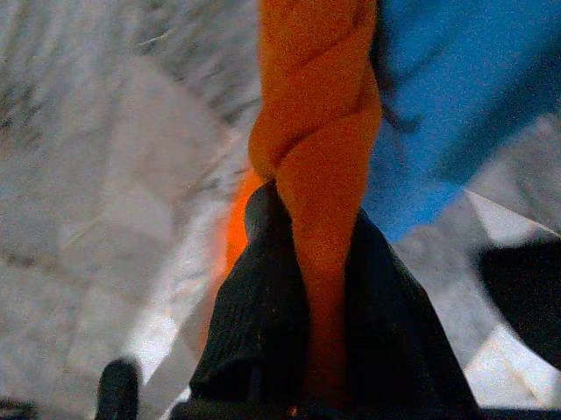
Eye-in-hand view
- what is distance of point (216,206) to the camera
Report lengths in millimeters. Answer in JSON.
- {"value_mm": 728}
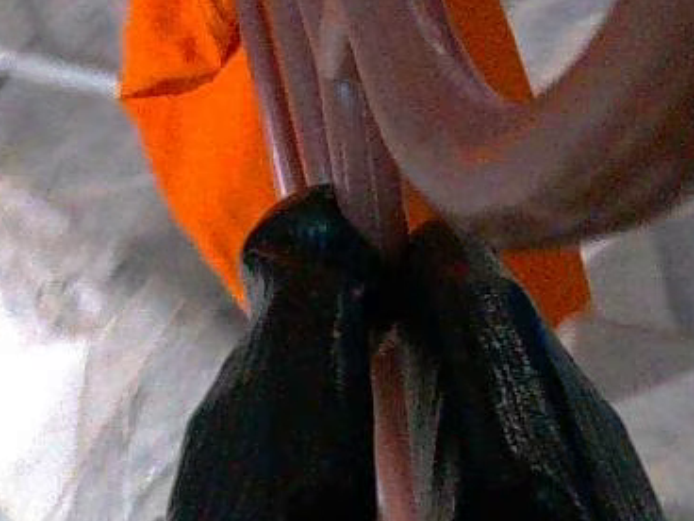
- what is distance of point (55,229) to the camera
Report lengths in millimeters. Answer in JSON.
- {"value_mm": 999}
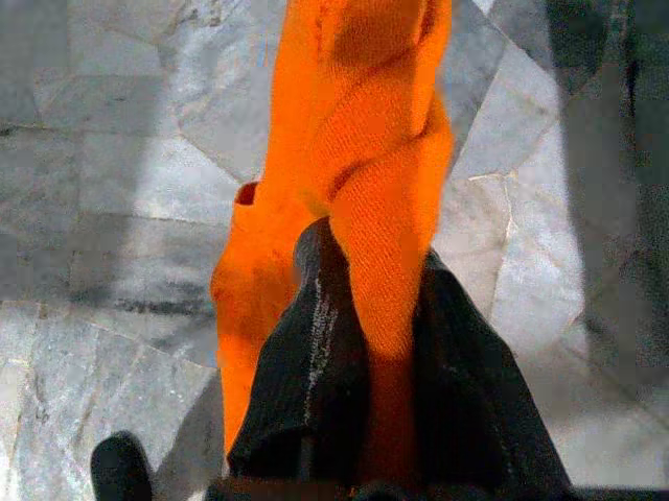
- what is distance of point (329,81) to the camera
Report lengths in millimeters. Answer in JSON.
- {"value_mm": 70}
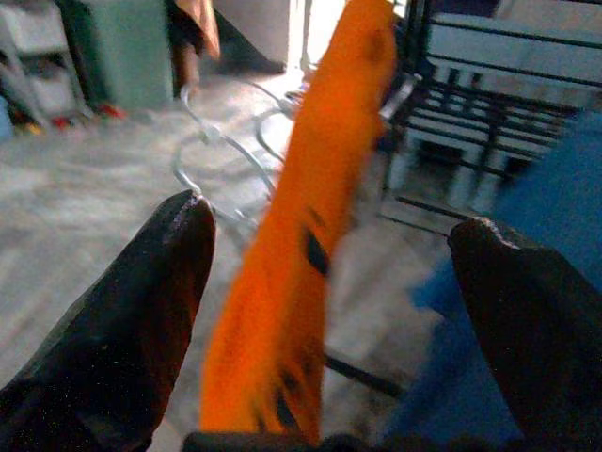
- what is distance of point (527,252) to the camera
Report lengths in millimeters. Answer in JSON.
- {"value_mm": 75}
